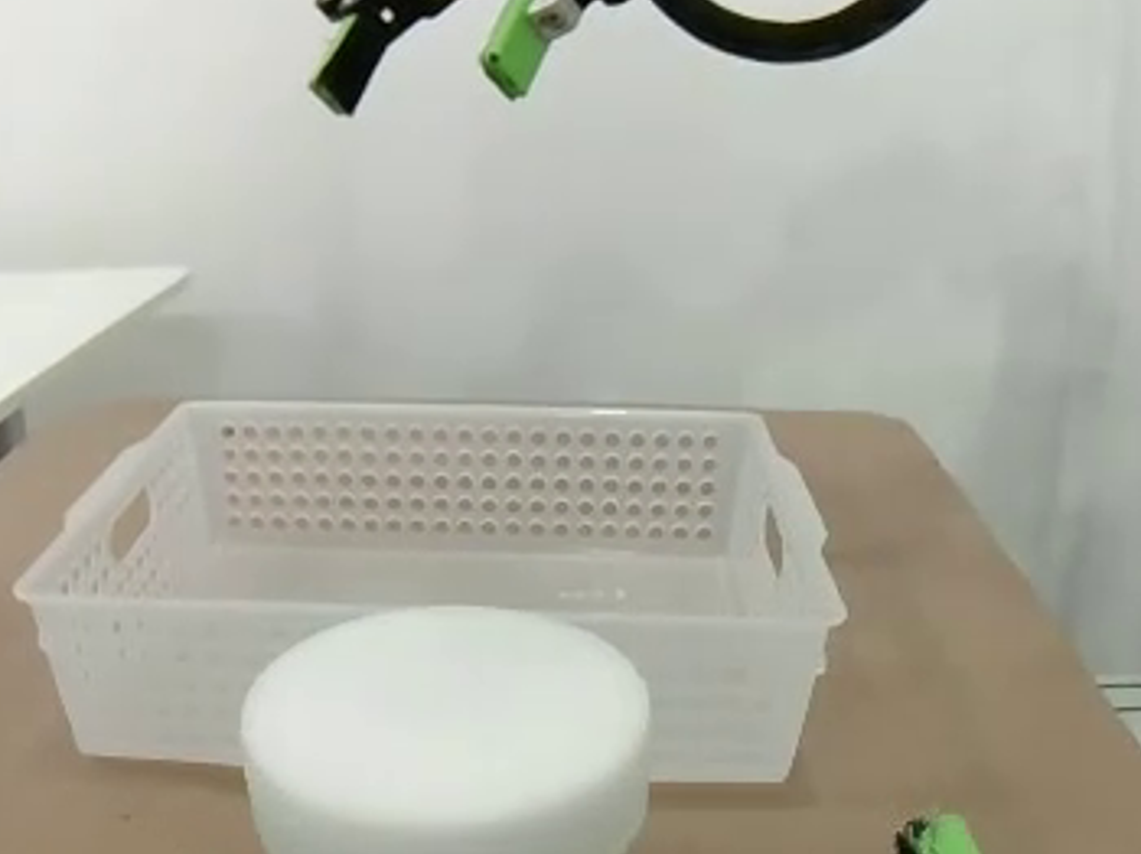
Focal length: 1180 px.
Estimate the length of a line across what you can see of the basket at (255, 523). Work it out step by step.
Real size ~ 28.8 cm
Edge pixels: (24, 578), (839, 600)
Size in the image = sqrt((839 - 24)**2 + (600 - 578)**2) = 815 px
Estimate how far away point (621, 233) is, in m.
1.32
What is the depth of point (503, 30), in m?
0.39
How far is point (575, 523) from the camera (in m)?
0.58
